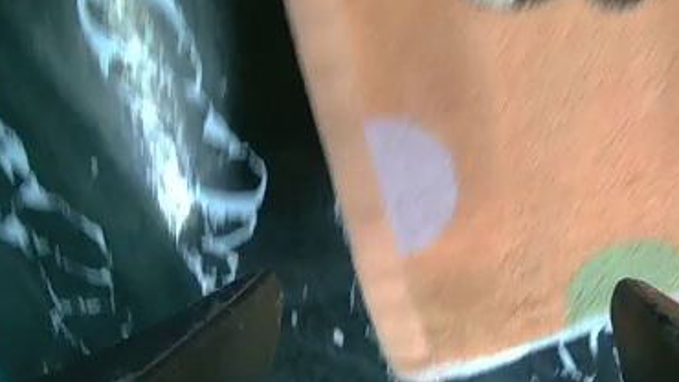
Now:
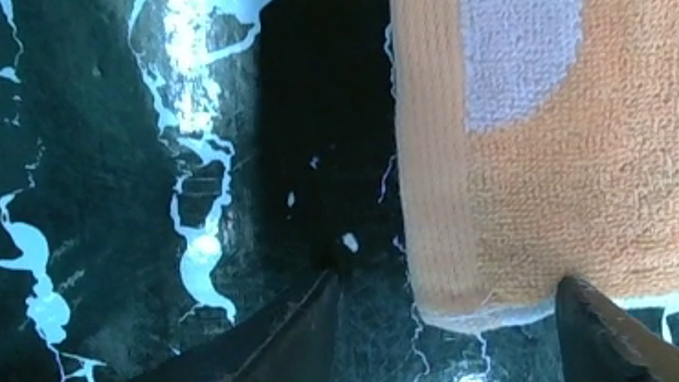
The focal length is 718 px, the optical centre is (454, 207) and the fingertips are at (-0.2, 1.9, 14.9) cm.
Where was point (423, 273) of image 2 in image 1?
[389, 348]
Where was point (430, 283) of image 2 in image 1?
[394, 354]
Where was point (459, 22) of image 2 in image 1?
[380, 195]
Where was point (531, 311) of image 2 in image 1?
[467, 364]
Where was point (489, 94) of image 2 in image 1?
[407, 233]
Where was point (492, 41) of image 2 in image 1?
[403, 201]
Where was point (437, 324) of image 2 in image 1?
[405, 380]
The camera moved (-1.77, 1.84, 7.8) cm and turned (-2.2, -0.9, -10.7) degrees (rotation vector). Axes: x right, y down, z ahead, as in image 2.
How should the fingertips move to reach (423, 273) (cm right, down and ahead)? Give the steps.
Same point in image 1: (389, 348)
Lens distortion: small
With the camera's turn undone = (389, 348) rotated by (2.2, 0.9, 10.7) degrees = (378, 306)
Shift in x = 378 - 423 = -45 px
Pixels from centre = 378 - 454 = -76 px
Depth = (focal length * move right - pixels from centre * move ahead) / shift = (718 * (-1.77) - (-76) * 7.8) / (-45) = (-1270.86 - (-592.8)) / (-45) = -678.06 / (-45) = 15.1 cm
Right of the camera = (x - centre x) * depth / focal length = (423 - 454) * 15.1 / 718 = -0.7 cm
Down from the camera = (y - centre y) * depth / focal length = (273 - 207) * 15.1 / 718 = 1.4 cm
From the fingertips = (right, down, depth) - fingertips = (-0.7, 1.4, 15.1) - (-0.2, 1.9, 14.9) = (-0.5, -0.5, 0.2) cm
If I closed now, would that point be between the fingertips? yes
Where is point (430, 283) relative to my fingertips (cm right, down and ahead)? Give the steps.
Same point in image 1: (394, 354)
Lens distortion: small
With the camera's turn undone = (394, 354) rotated by (2.2, 0.9, 10.7) degrees = (382, 313)
Shift in x = 382 - 430 = -48 px
Pixels from centre = 382 - 454 = -72 px
Depth = (focal length * move right - pixels from centre * move ahead) / shift = (718 * (-1.77) - (-72) * 7.8) / (-48) = (-1270.86 - (-561.6)) / (-48) = -709.26 / (-48) = 14.8 cm
Right of the camera = (x - centre x) * depth / focal length = (430 - 454) * 14.8 / 718 = -0.5 cm
Down from the camera = (y - centre y) * depth / focal length = (283 - 207) * 14.8 / 718 = 1.6 cm
From the fingertips = (right, down, depth) - fingertips = (-0.5, 1.6, 14.8) - (-0.2, 1.9, 14.9) = (-0.3, -0.3, -0.1) cm
If I closed now, would that point be between the fingertips? yes
